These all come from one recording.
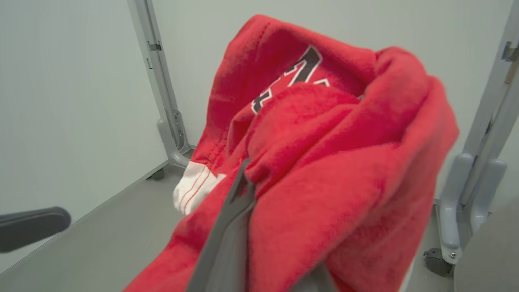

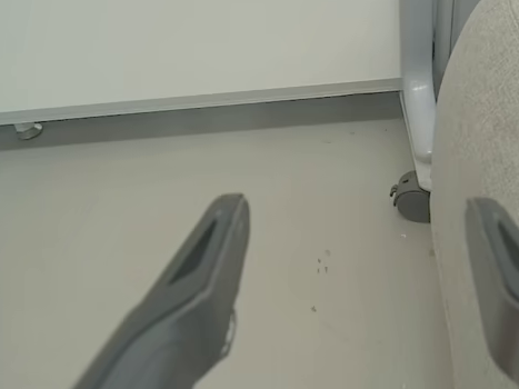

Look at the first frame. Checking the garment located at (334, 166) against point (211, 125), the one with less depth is the garment located at (334, 166).
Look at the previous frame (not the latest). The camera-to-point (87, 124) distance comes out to 686 mm.
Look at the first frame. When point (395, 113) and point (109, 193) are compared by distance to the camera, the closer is point (395, 113).
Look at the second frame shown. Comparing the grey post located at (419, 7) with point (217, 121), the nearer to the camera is the grey post located at (419, 7).
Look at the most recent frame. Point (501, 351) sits 85 mm from the camera.
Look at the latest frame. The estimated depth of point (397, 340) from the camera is 523 mm.
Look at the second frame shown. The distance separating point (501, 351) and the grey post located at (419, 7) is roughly 611 mm.
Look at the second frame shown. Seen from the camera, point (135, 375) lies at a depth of 75 mm.
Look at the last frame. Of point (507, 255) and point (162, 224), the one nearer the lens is point (507, 255).
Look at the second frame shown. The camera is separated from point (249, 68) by 718 mm.
